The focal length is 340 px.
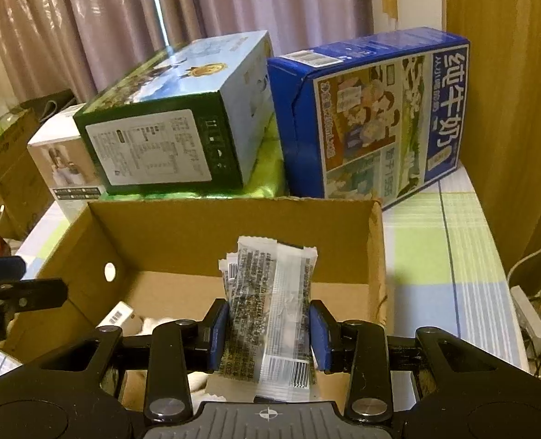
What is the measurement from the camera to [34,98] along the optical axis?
4.909 ft

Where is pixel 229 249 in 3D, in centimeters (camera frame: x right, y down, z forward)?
(-4.6, 3.3, 38.5)

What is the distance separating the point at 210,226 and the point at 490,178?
54.3 centimetres

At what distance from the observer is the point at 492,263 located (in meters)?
0.38

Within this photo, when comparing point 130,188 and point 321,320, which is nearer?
point 321,320

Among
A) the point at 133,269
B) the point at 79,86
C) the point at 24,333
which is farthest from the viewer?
the point at 79,86

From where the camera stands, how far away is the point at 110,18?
1.19 m

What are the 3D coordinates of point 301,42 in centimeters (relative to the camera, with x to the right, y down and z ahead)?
(12.3, -70.2, 123.2)

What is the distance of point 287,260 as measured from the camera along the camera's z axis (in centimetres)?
15.0

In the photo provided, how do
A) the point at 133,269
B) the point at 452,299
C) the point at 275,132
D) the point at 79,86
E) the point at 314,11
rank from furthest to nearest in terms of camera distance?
the point at 79,86, the point at 314,11, the point at 275,132, the point at 133,269, the point at 452,299

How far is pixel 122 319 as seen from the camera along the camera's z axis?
352 mm

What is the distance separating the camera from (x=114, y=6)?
115.2cm

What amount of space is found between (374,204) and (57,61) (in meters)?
1.72

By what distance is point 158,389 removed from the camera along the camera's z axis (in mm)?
61

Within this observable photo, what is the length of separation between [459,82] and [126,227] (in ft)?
1.60

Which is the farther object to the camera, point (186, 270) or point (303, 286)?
point (186, 270)

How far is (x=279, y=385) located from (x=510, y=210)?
720 millimetres

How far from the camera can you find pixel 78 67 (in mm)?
1290

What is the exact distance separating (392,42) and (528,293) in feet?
2.45

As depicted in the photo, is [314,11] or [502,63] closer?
[502,63]

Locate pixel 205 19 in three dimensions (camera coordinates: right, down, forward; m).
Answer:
(-0.258, -0.800, 1.190)

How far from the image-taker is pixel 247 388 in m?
0.12

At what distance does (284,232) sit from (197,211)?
0.303 feet
